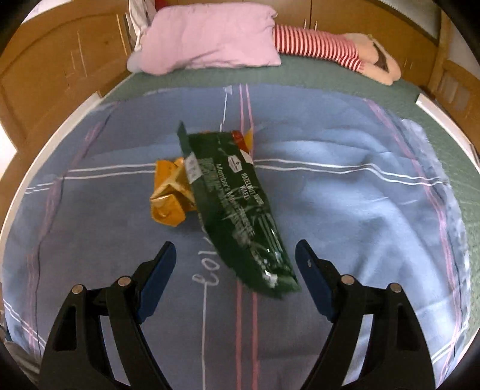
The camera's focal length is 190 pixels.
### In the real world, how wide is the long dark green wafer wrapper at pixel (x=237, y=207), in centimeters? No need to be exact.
About 5 centimeters, judging by the image.

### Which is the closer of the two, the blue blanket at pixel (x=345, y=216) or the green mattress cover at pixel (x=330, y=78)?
Closer: the blue blanket

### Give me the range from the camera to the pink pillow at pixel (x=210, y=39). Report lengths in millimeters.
That's 440 millimeters.

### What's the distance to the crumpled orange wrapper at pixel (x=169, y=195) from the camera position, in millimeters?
It's 147 millimeters away.

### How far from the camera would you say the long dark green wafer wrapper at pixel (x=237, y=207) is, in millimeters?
Roughly 112 millimeters from the viewpoint.

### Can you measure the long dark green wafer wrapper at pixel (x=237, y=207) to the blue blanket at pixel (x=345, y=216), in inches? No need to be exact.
Looks like 6 inches.

